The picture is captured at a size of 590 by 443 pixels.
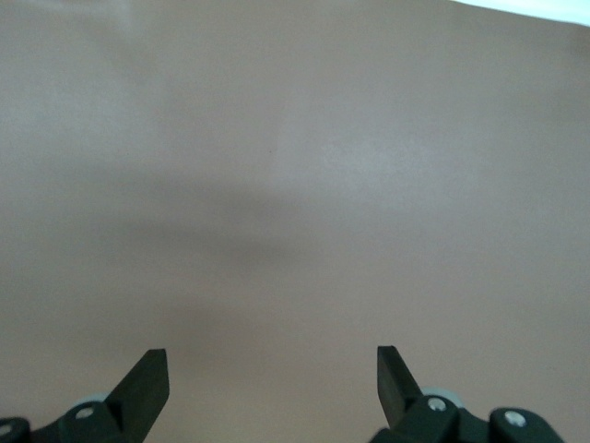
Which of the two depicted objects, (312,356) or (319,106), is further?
(312,356)

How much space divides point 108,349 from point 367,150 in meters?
0.595

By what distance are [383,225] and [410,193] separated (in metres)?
0.070

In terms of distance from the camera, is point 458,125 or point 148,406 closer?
point 148,406

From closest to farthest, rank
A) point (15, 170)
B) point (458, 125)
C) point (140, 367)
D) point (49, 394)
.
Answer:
point (140, 367)
point (458, 125)
point (15, 170)
point (49, 394)

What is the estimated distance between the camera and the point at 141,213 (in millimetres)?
632

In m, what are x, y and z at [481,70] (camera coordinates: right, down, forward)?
(0.298, -0.246, 0.572)

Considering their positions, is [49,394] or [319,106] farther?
[49,394]

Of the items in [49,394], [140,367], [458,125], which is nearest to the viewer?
[140,367]

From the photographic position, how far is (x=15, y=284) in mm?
659

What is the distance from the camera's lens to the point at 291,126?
0.599 meters

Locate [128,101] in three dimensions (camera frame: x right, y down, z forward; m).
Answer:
(-0.291, -0.210, 0.610)

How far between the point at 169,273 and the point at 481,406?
613 mm

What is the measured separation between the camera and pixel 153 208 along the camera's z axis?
62.9 cm

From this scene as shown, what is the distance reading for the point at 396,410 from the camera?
4.82 inches

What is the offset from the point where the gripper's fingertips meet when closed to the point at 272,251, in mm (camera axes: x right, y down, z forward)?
(-33, -10, 463)

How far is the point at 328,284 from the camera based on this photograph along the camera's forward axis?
2.061 ft

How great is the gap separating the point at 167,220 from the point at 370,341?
1.377 ft

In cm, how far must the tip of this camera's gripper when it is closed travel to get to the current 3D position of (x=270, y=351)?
51.6

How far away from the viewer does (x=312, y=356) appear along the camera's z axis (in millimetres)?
645

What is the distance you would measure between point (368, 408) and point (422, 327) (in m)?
0.182

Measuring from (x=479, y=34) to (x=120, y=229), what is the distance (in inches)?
27.14

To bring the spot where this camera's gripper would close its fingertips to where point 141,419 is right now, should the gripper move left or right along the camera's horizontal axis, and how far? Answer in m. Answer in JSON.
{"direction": "left", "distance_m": 0.044}

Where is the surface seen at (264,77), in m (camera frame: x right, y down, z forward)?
(-0.055, -0.243, 0.592)

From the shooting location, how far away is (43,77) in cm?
61.4

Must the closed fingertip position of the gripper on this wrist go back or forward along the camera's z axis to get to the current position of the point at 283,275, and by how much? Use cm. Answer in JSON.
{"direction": "forward", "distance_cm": 46.7}

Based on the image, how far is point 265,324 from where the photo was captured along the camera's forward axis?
643 mm
